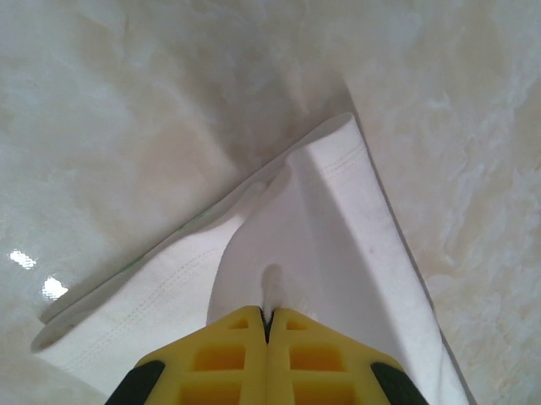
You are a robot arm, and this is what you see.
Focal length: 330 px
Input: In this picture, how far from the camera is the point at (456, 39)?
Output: Approx. 0.179 m.
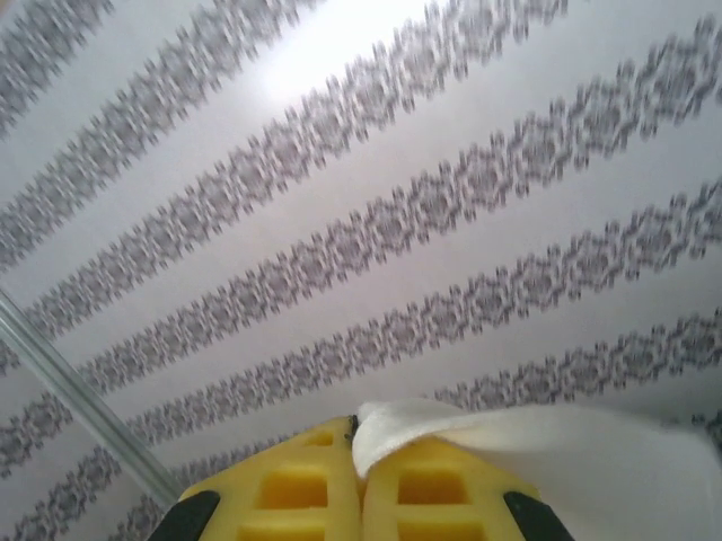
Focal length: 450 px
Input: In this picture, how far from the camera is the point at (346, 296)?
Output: Approx. 0.578 m.
